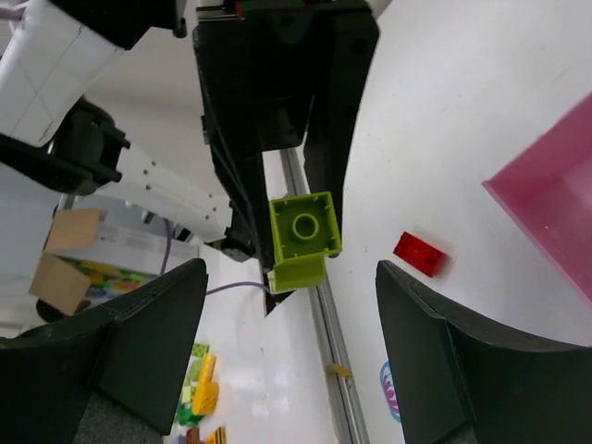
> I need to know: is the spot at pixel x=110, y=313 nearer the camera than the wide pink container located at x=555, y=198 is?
Yes.
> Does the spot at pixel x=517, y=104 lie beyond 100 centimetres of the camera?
No.
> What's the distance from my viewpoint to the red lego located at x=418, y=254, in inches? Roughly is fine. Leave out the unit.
16
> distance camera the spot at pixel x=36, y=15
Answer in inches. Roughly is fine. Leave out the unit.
9
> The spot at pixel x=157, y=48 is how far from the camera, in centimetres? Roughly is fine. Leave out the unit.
65
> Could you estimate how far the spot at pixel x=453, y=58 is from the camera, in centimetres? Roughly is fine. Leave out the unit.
49
